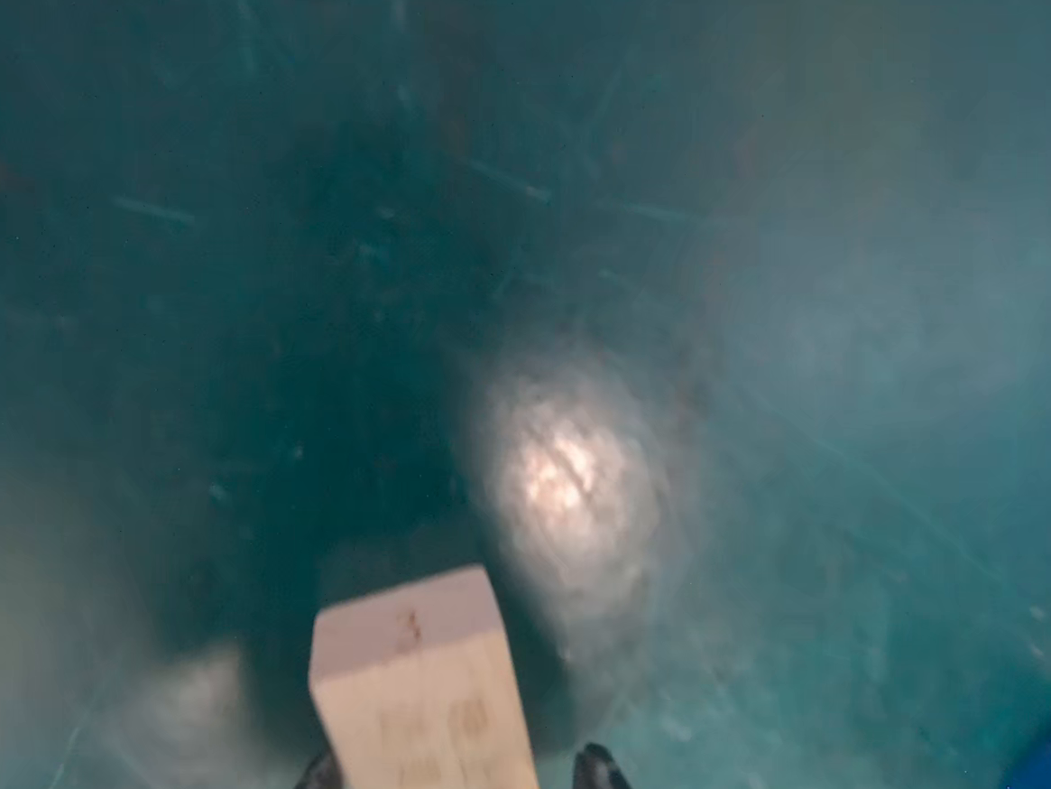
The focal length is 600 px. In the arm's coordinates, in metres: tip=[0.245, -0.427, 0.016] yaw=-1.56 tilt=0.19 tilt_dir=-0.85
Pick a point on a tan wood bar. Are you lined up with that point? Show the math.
Tan wood bar: at (426, 733)
Going straight down, the gripper lands at: (453, 769)
Gap right in the picture: about -0.005 m
Gap up in the picture: about 0.017 m
Picture right, in the arm's axes = (cos(yaw), sin(yaw)) = (cos(-1.56), sin(-1.56)) = (0.011, -1.000)
Picture up, in the arm's axes = (-sin(yaw), cos(yaw)) = (1.000, 0.011)
Move = gap right * picture right + gap up * picture up = -0.005 * (0.011, -1.000) + 0.017 * (1.000, 0.011) = (0.017, 0.005) m
Goal = tip + move = (0.245, -0.427) + (0.017, 0.005) = (0.262, -0.422) m
Distance to move = sqrt(0.017^2 + 0.005^2) = 0.018 m
Lined up (within 0.02 m)? 0.018 < 0.02, so yes
